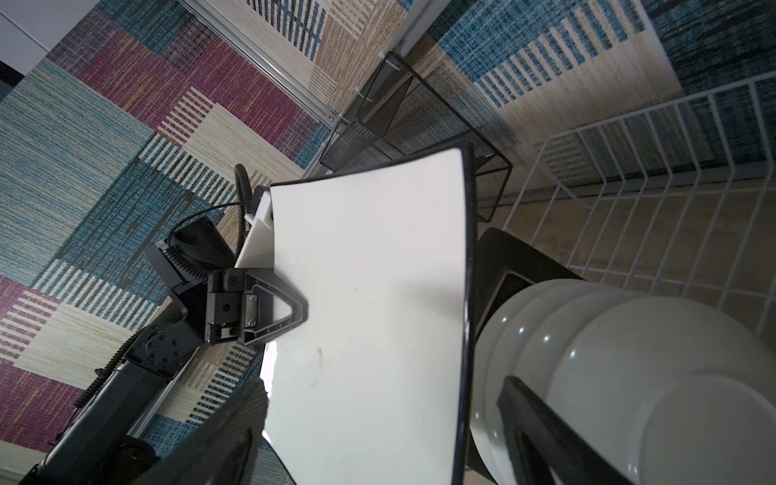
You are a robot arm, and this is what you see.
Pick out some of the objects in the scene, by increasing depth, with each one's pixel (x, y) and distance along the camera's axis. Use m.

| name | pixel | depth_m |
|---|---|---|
| white round plate | [666, 390] | 0.168 |
| white round plate | [536, 364] | 0.206 |
| white round plate | [507, 351] | 0.229 |
| white round plate | [492, 329] | 0.246 |

